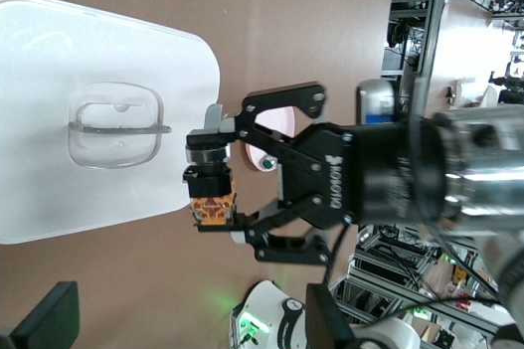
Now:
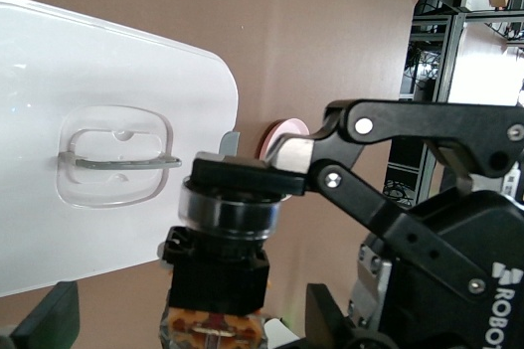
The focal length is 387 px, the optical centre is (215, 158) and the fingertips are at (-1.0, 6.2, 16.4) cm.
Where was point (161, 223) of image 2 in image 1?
[158, 183]
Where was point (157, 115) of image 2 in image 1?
[149, 90]
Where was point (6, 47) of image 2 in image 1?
[23, 35]
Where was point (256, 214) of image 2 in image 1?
[218, 153]
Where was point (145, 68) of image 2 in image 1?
[137, 50]
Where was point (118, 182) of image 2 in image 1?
[119, 147]
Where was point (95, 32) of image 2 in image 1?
[94, 21]
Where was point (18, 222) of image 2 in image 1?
[39, 179]
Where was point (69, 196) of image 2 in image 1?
[78, 159]
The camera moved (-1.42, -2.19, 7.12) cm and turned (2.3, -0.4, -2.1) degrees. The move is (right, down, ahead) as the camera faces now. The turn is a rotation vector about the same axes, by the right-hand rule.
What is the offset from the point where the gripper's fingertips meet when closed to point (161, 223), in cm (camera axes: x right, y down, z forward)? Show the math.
In image 1: (158, 183)
Lens distortion: small
Corrected for the turn = (158, 183) rotated by (-2.3, 0.4, 2.1) degrees = (159, 197)
Parallax in y = 197 - 223 = -26 px
Pixels from centre = 197 - 158 = 39 px
Depth = (focal length * move down - pixels from centre * move ahead) / parallax = (387 * (-2.19) - 39 * 7.12) / (-26) = (-847.53 - 277.68) / (-26) = -1125.21 / (-26) = 43.3 cm
Right of the camera = (x - centre x) * depth / focal length = (161 - 215) * 43.3 / 387 = -6.0 cm
Down from the camera = (y - centre y) * depth / focal length = (223 - 158) * 43.3 / 387 = 7.3 cm
Offset = (right, down, depth) - fingertips = (-6.0, 7.3, 43.3) - (-1.0, 6.2, 16.4) = (-5.0, 1.1, 26.9) cm
Is that point where the fingertips would close? no
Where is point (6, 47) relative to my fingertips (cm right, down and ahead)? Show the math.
In image 1: (23, 35)
Lens distortion: small
Corrected for the turn = (23, 35) rotated by (-2.3, 0.4, 2.1) degrees = (33, 46)
Parallax in x = 33 - 6 = 27 px
Pixels from centre = 33 - 215 = -182 px
Depth = (focal length * move right - pixels from centre * move ahead) / parallax = (387 * (-1.42) - (-182) * 7.12) / 27 = (-549.54 - (-1295.84)) / 27 = 746.3 / 27 = 27.6 cm
Right of the camera: about -15.1 cm
Down from the camera: about -8.0 cm
Offset = (right, down, depth) - fingertips = (-15.1, -8.0, 27.6) - (-1.0, 6.2, 16.4) = (-14.1, -14.2, 11.2) cm
Is that point where the fingertips would close? no
